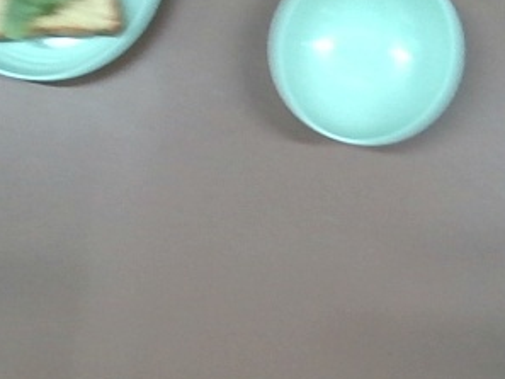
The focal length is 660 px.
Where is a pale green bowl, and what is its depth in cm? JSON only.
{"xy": [364, 33], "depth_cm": 51.7}
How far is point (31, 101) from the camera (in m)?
0.54
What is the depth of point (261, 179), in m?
0.54
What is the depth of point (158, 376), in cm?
56.1
